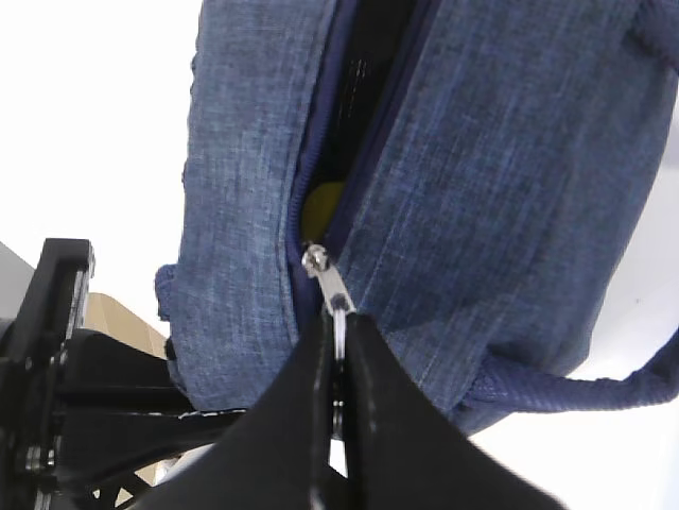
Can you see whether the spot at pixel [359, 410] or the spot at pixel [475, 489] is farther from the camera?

spot at pixel [359, 410]

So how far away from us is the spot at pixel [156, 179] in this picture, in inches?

16.8

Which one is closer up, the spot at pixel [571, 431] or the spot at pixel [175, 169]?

spot at pixel [571, 431]

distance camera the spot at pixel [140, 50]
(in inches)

16.8

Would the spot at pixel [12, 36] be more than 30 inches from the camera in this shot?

no

